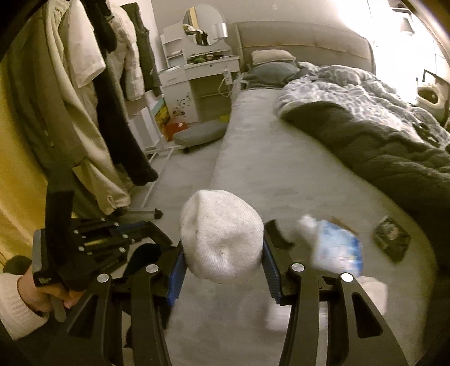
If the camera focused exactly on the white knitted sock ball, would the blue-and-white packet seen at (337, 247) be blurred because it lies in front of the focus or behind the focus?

Behind the focus

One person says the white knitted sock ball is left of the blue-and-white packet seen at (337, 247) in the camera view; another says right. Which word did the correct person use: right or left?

Left

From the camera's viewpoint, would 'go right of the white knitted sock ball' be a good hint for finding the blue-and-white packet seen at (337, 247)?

Yes

